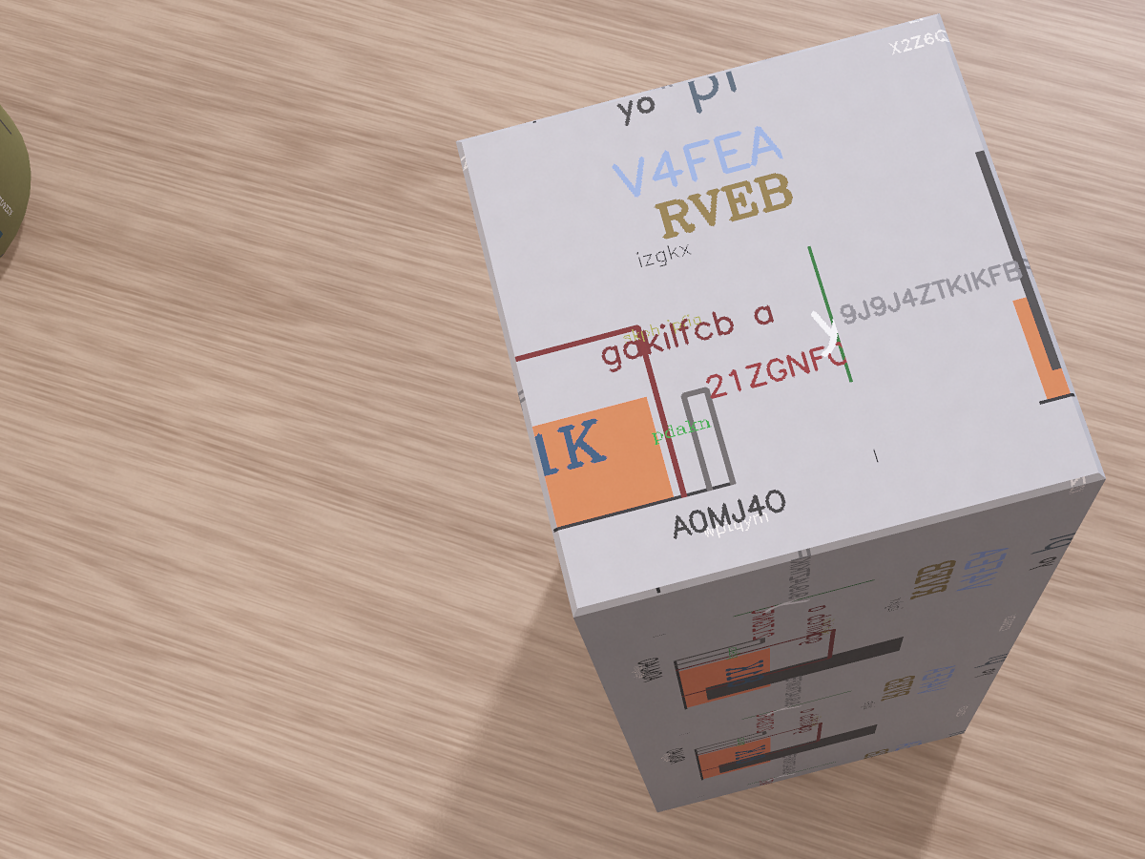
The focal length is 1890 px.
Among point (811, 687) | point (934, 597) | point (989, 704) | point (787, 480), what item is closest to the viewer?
point (787, 480)

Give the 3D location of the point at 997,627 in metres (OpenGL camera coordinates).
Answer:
(0.070, -0.032, -0.309)

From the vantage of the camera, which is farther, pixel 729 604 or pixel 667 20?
pixel 667 20

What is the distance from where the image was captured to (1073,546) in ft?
1.384

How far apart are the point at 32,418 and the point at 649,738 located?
203 mm

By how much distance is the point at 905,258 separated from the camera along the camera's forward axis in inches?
9.74

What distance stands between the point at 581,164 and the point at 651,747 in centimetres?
12.2

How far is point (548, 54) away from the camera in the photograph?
47.6 cm

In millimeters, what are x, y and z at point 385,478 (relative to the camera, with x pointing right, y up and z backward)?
(-44, -12, -443)

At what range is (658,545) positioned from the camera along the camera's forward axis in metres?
0.238

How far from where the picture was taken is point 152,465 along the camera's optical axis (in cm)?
45.0

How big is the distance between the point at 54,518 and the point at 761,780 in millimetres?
178

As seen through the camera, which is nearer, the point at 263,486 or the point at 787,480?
the point at 787,480

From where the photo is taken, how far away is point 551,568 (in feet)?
1.418

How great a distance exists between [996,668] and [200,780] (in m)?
0.183

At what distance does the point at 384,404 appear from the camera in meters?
0.450

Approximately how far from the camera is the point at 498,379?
449 mm

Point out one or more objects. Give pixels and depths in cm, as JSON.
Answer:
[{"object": "box", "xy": [784, 403], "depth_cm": 24.3}]
